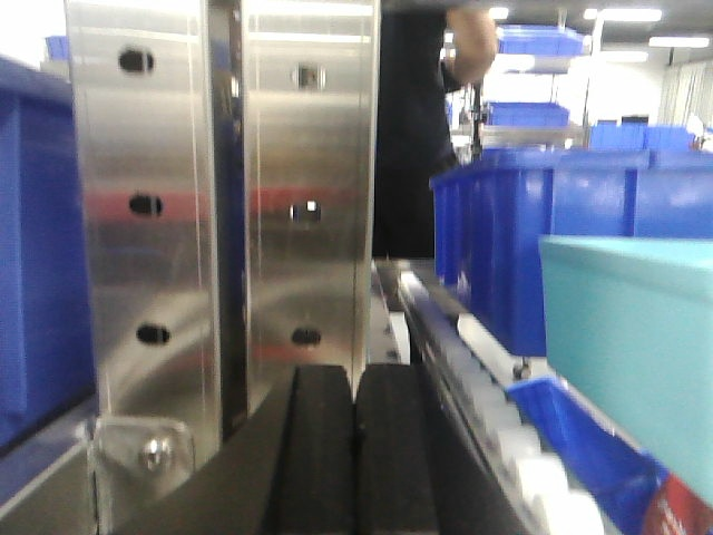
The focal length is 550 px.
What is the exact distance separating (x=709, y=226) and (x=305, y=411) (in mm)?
471

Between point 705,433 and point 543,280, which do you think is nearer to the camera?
point 705,433

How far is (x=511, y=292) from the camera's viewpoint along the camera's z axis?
44.2 cm

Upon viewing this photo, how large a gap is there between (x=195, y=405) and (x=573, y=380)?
29.1 centimetres

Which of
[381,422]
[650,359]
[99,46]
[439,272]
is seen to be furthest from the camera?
[439,272]

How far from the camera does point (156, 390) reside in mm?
232

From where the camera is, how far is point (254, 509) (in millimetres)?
69

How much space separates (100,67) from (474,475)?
0.637 feet

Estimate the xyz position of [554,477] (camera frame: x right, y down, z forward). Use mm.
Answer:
(107, 119, 280)

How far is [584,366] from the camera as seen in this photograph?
0.38 m

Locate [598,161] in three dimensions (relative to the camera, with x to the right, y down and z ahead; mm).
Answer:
(200, -64, 432)

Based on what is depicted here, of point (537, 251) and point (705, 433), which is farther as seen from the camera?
point (537, 251)

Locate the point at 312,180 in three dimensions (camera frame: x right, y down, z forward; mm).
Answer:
(-13, -26, 232)

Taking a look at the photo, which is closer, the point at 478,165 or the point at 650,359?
the point at 650,359

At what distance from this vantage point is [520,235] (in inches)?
17.15

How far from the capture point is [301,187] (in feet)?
0.75

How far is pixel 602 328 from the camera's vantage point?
13.30 inches

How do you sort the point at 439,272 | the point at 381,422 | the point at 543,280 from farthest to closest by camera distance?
the point at 439,272 > the point at 543,280 > the point at 381,422

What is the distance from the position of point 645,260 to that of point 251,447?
257 mm

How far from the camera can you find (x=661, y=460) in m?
0.26

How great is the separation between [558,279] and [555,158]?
100 millimetres

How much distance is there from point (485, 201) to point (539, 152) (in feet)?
0.21

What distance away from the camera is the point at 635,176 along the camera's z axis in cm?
43.4
